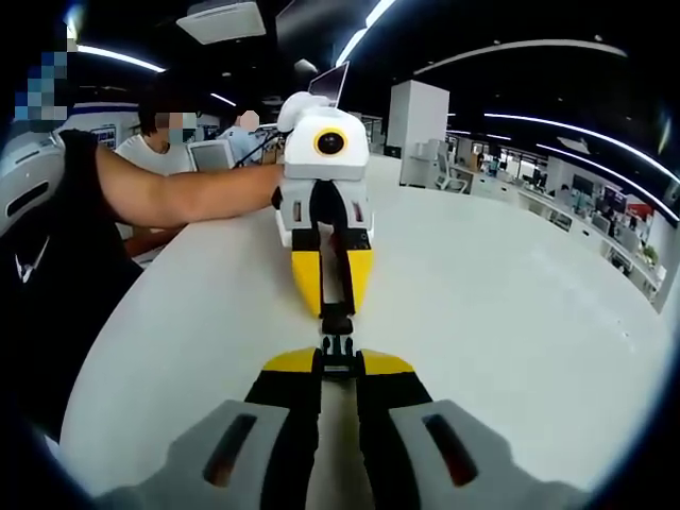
Could you figure out which of the spot at pixel 392,86 and the spot at pixel 198,320 is farther away? -> The spot at pixel 392,86.
Could you figure out which of the spot at pixel 418,173 and the spot at pixel 447,356 is farther away? -> The spot at pixel 418,173.
Could you figure out which of the spot at pixel 396,334 and the spot at pixel 478,237 is farther away? -> The spot at pixel 478,237.
Report the depth value at the spot at pixel 491,344. -> Approximately 0.138 m.
Measure the spot at pixel 396,334 to the spot at pixel 478,237, straight line. -> Approximately 0.293 m.
How far is the spot at pixel 418,173 to the spot at pixel 447,356? -> Approximately 4.850 m.
How much distance lies between the spot at pixel 392,86 and the spot at pixel 491,344, point to point? -> Approximately 6.024 m.
